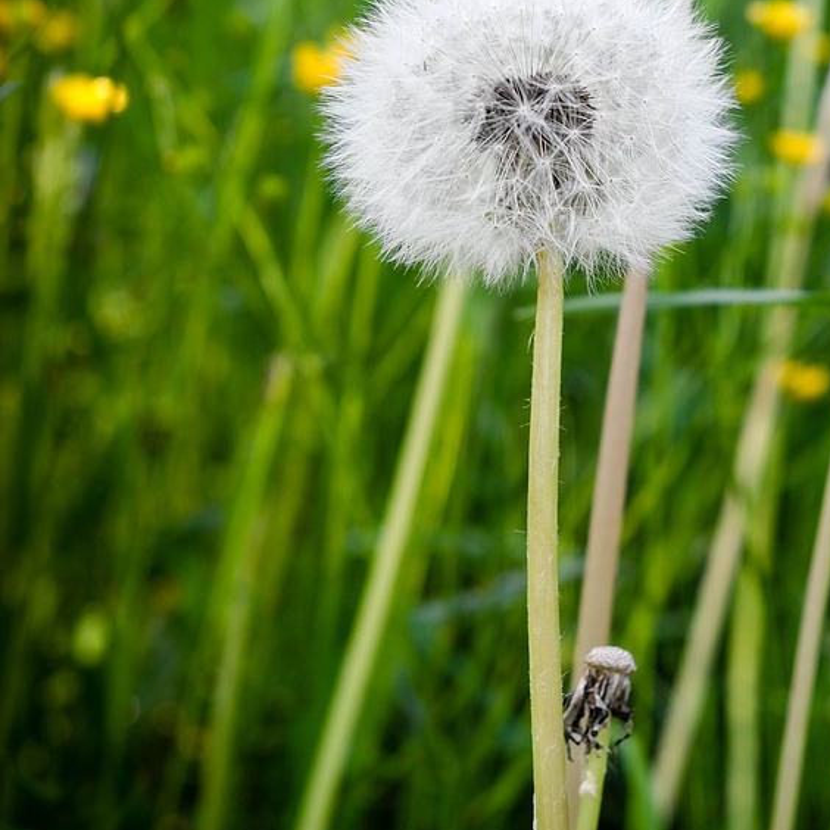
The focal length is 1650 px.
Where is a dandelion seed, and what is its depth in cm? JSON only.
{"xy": [529, 116], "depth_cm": 19.9}
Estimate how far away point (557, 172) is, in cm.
20.0
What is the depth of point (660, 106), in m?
0.206
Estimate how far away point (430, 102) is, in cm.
20.6
